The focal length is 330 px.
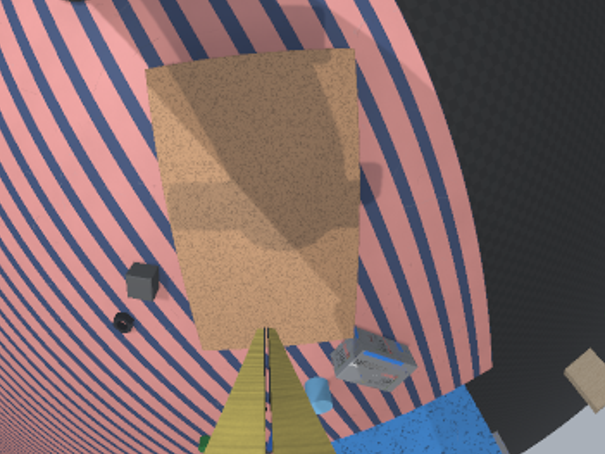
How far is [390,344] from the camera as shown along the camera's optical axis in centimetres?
32.4

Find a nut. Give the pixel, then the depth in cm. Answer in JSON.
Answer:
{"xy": [123, 325], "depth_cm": 28.7}

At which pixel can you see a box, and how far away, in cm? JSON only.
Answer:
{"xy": [262, 192], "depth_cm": 21.2}

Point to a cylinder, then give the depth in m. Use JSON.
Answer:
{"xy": [319, 394], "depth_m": 0.323}

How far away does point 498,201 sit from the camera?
3.971 ft

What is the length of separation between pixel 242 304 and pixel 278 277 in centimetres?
3.8

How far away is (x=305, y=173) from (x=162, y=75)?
0.367ft

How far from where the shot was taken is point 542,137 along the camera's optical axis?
3.668ft

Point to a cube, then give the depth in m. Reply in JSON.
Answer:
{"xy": [142, 282], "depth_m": 0.245}

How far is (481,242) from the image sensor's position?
1.282 metres

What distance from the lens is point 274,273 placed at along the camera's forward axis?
239 mm

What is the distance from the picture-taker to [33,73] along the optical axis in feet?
0.597

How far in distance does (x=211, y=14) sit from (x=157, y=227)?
17.3cm

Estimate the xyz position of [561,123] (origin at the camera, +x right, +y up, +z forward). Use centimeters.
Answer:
(118.6, 42.7, 110.3)

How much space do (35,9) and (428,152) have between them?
1.169 ft

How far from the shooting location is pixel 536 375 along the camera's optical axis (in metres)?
1.913

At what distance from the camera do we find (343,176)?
21.4cm

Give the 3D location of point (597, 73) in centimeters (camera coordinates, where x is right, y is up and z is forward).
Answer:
(149.3, 69.6, 102.0)
